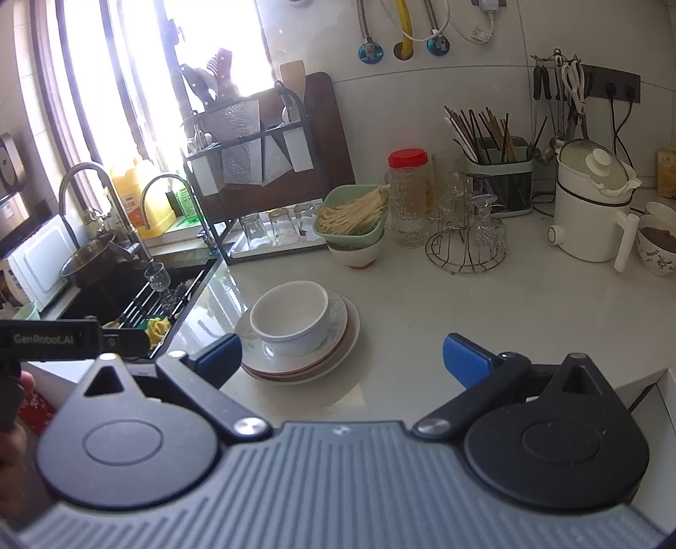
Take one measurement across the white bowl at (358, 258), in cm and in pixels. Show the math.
True size: about 8.5 cm
Edges: (334, 257), (378, 252)
Apparent size = sqrt((378 - 334)^2 + (257 - 252)^2) = 44 px
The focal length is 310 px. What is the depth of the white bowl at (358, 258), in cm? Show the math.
Depth = focal length * true size / apparent size = 310 * 8.5 / 44 = 59.9 cm
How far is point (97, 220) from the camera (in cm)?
98.1
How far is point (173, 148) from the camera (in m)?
0.893
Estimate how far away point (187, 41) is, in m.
0.611
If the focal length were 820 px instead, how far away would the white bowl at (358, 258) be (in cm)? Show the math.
Depth = focal length * true size / apparent size = 820 * 8.5 / 44 = 158.4 cm
